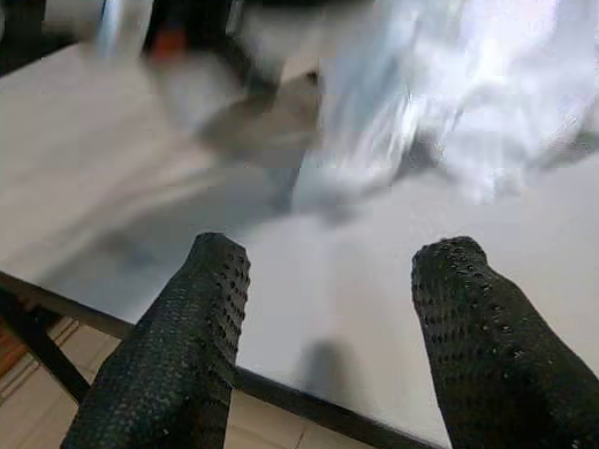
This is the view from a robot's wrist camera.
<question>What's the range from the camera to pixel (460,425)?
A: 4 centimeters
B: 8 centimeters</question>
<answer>B</answer>
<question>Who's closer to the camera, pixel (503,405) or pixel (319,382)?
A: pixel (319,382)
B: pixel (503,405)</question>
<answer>B</answer>
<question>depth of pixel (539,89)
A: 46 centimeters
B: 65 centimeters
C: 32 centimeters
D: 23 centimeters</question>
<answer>D</answer>
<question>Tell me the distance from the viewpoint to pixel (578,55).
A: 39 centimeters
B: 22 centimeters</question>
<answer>B</answer>
